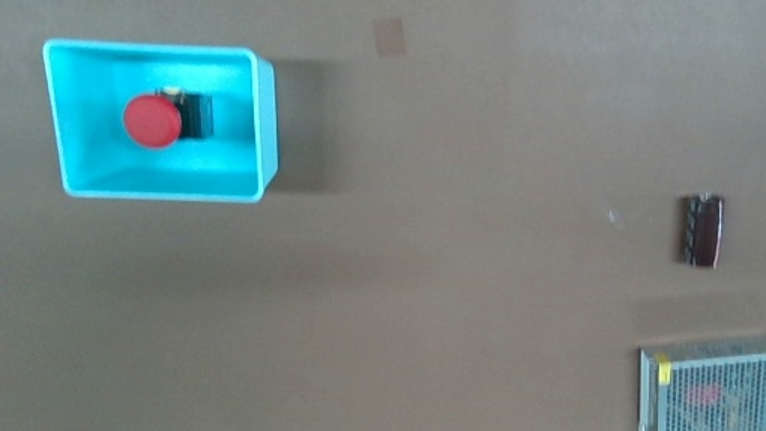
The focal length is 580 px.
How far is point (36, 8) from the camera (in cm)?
44.8
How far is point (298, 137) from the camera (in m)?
0.48
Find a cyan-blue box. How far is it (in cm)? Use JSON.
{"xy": [93, 77], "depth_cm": 43.7}
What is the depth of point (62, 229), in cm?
49.6
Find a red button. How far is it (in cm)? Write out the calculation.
Location: (153, 122)
Edges: (123, 121), (180, 121)
Size in pixels = 180 - 123 = 57 px
Actual size ≈ 3.8 cm
Distance = focal length × actual size / size in pixels = 580 × 3.8 / 57 = 38.7 cm
